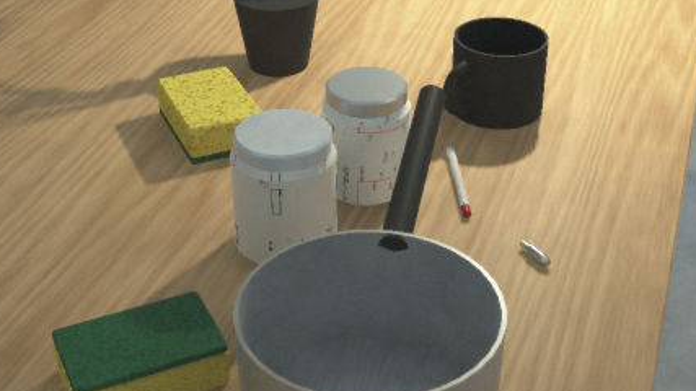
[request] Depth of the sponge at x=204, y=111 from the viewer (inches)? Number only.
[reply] 41.2
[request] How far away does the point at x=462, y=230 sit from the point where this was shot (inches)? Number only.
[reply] 37.3
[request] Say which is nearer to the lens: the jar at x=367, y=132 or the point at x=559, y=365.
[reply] point at x=559, y=365
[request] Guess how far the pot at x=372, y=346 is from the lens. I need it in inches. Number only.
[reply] 32.3
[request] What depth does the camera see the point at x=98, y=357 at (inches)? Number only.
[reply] 30.1
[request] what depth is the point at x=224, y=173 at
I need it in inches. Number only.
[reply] 40.4
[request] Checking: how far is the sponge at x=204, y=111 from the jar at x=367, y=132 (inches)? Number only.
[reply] 7.4
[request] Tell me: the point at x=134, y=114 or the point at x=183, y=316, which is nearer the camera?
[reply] point at x=183, y=316
